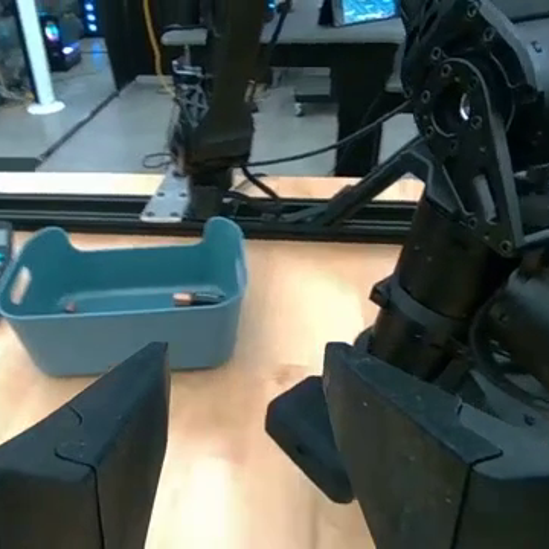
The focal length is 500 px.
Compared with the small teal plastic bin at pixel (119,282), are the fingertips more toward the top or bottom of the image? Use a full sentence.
The fingertips are closer to the bottom edge than the small teal plastic bin at pixel (119,282).
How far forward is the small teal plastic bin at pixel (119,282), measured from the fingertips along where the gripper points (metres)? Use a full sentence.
Ignoring sideways offset, the small teal plastic bin at pixel (119,282) is ahead of the fingertips along the tool axis by 0.385 metres.
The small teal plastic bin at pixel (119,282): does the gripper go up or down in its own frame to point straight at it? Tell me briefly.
Shift down.
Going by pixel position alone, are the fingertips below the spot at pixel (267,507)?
No.
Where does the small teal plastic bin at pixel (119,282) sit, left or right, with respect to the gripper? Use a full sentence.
The small teal plastic bin at pixel (119,282) lies to the gripper's left.
